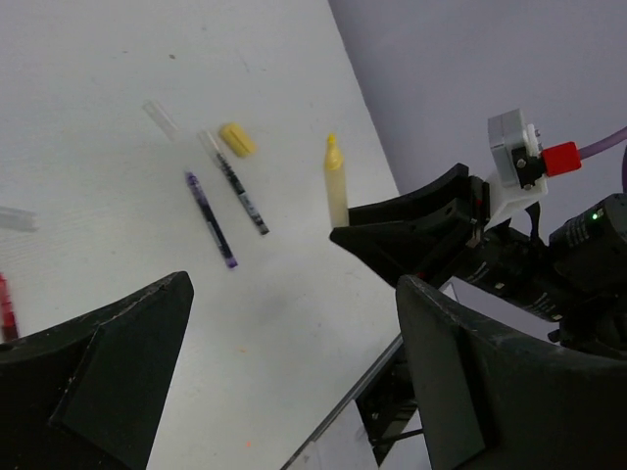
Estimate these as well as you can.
Is the arm lined up on the yellow highlighter seen at (334, 159), give or take 40 mm? True or false?
false

Left/right offset of the yellow eraser with respect to the end effector? No need to be exact.
left 84 mm

How far left/right must the TCP travel to sit in line with the purple pen seen at (192, 181)? No need to be exact.
left 120 mm

